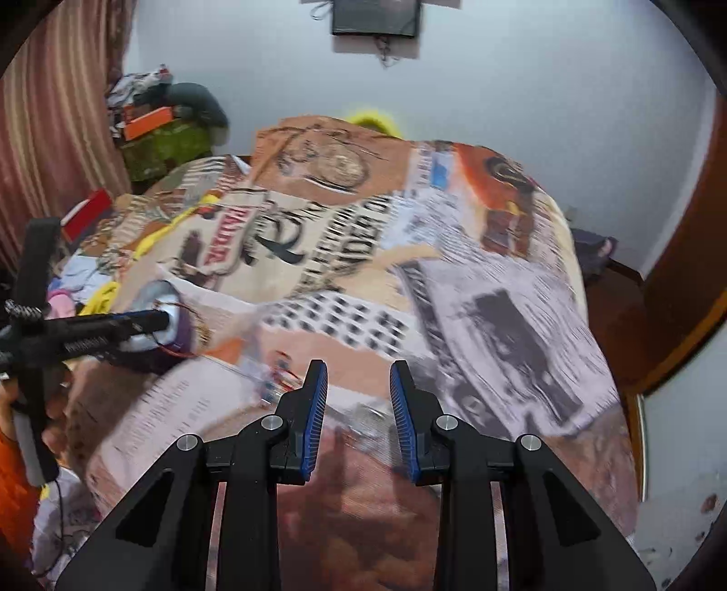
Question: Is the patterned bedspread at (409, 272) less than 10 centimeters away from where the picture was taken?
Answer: no

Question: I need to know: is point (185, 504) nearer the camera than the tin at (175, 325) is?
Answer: yes

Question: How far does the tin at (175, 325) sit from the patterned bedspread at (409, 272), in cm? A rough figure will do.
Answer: 23 centimeters

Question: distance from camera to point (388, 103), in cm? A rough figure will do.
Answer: 113 centimeters

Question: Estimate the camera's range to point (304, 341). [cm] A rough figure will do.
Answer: 22 centimeters

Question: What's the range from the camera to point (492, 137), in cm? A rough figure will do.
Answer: 110 centimeters

